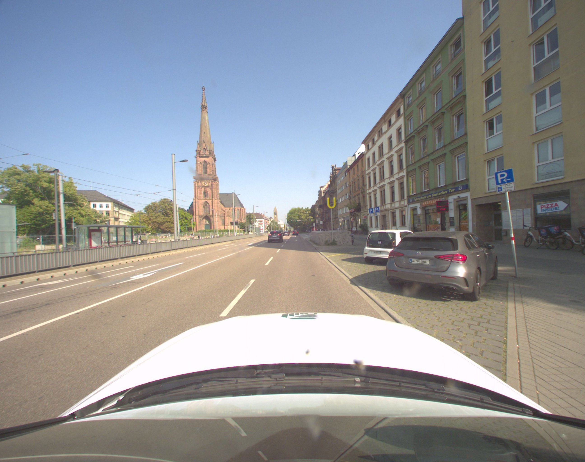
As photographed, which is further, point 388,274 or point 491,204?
point 491,204

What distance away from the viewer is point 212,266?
9.49 m

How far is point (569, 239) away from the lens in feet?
34.1

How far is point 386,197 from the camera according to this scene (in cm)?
3158

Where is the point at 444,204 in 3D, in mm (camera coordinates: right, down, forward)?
(12564, -2125, 18662)

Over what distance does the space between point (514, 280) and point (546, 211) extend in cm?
981

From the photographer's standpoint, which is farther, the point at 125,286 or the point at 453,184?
the point at 453,184

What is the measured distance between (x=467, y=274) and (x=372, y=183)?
1397 inches

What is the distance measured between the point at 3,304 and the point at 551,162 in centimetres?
2200

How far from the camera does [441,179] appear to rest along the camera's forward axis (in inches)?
812

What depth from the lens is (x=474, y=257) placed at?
14.8 feet

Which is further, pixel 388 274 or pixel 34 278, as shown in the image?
pixel 34 278

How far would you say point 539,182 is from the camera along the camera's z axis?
11868 millimetres

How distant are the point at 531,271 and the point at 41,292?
14.9 m

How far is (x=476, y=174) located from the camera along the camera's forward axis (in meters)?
15.9

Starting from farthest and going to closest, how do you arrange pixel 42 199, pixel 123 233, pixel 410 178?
pixel 42 199
pixel 123 233
pixel 410 178

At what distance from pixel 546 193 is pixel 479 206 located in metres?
4.44

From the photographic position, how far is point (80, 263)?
1126cm

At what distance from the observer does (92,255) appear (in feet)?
38.8

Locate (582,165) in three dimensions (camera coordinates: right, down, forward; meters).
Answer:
(13.20, -2.91, 10.09)

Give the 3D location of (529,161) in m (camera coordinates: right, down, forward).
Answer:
(13.14, -3.80, 12.33)

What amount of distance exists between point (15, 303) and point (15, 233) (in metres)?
19.6

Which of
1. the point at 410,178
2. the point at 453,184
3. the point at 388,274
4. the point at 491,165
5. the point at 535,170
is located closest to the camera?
the point at 388,274
